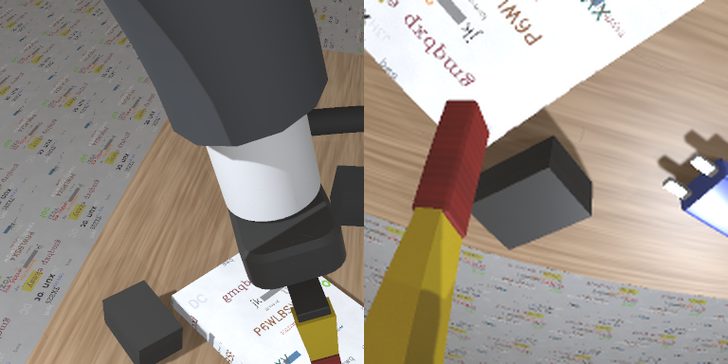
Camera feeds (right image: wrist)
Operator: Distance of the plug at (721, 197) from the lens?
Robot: around 24.3 cm
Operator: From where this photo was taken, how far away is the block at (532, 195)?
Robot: around 24.1 cm
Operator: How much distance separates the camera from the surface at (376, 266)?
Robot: around 194.0 cm
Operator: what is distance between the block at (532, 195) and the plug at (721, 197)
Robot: around 10.6 cm
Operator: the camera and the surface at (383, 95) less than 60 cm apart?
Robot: yes
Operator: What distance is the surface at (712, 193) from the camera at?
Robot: around 24.2 cm
